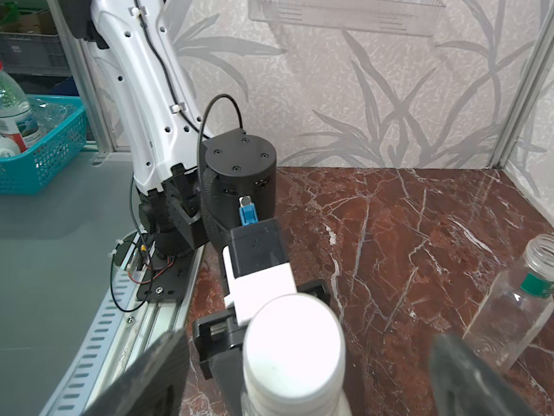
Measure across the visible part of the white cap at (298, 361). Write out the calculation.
Real size ≈ 3.7 cm
Opposite edges: (243, 359), (344, 364)
Apparent size = √((344 - 243)² + (364 - 359)²) = 101 px
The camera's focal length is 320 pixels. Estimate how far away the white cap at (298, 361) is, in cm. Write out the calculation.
Depth = focal length · real size / apparent size = 320 · 3.7 / 101 = 11.7 cm
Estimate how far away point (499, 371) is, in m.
0.424
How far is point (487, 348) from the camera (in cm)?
41.7
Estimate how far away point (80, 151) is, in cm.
78.7
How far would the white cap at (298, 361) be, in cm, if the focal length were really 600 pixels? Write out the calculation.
Depth = focal length · real size / apparent size = 600 · 3.7 / 101 = 22.0 cm
